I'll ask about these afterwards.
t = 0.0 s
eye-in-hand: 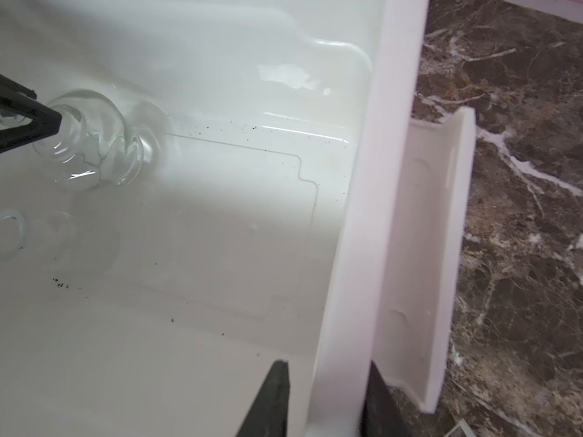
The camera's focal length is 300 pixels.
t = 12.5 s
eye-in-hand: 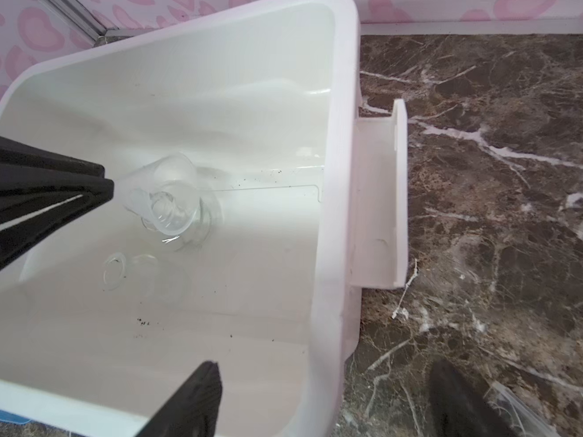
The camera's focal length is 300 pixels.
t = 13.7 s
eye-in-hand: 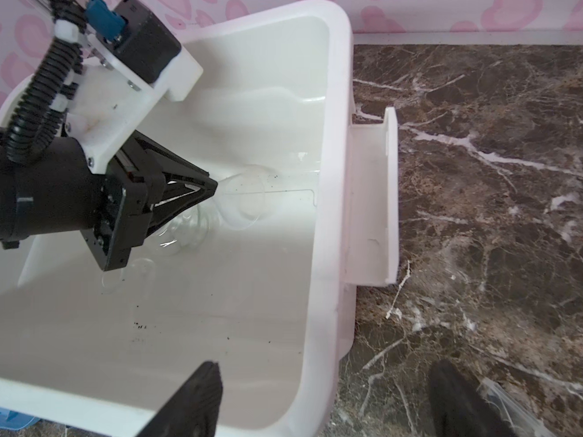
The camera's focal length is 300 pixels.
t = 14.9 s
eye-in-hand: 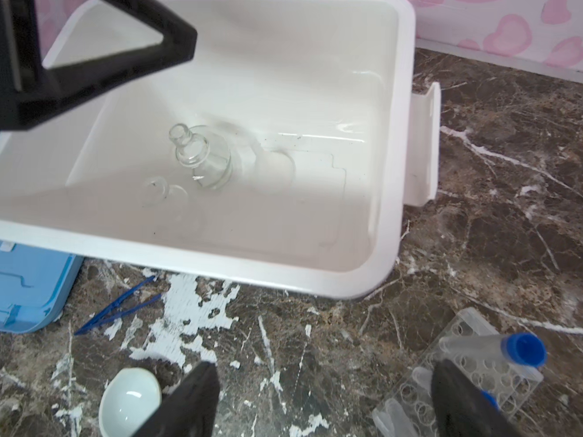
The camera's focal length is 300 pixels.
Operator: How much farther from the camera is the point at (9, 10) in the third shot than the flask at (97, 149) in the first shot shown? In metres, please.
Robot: 0.337 metres
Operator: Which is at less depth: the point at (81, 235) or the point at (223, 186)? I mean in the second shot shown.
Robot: The point at (81, 235)
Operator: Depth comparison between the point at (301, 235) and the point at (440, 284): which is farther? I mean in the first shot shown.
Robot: The point at (301, 235)
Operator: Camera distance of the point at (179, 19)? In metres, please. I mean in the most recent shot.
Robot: 0.137 metres
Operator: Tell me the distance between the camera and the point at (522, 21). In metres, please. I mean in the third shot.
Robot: 0.311 metres
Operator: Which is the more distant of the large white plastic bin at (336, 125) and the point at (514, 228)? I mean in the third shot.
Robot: The point at (514, 228)
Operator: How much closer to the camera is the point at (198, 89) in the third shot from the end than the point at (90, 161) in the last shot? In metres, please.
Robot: 0.063 metres
